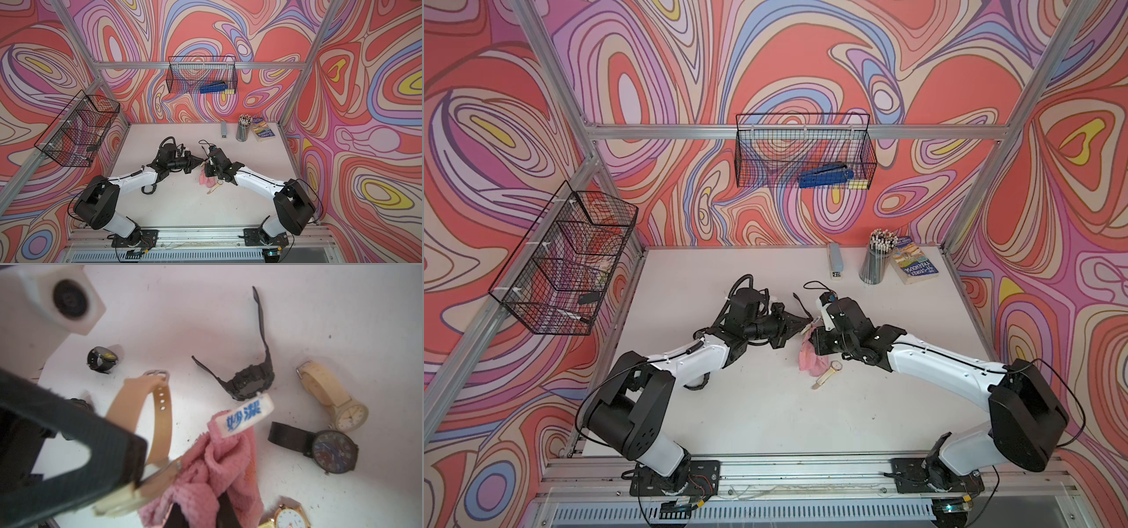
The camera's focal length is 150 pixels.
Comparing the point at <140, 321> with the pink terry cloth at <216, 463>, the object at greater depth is the point at <140, 321>.
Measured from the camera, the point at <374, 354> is 6.4 in away.
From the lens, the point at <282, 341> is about 7.8 in away.
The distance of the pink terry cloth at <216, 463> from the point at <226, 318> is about 8.7 in.
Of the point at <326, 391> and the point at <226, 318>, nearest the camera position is the point at <326, 391>.
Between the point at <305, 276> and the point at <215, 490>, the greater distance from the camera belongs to the point at <305, 276>.
